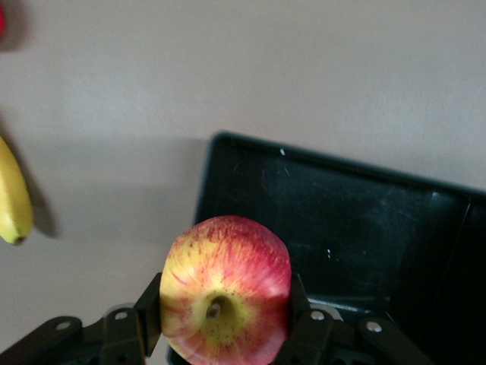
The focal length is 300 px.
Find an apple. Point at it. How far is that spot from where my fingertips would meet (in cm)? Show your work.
Where the fingertips would meet: at (226, 297), depth ≈ 16.4 cm
Apple: at (225, 281), depth ≈ 12.5 cm
Forward = object depth − fingertip depth = 12.5 − 16.4 = -3.9 cm
Right of the fingertips ≈ 0.2 cm
Down from the fingertips ≈ -2.1 cm
Straight-line distance = √(forward² + right² + down²) = √((-3.9)² + 0.2² + (-2.1)²) = 4.4 cm
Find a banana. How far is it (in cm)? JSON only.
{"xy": [16, 204], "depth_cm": 34.2}
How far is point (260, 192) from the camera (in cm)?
35.8
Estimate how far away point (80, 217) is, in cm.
37.6
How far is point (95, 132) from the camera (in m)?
0.357
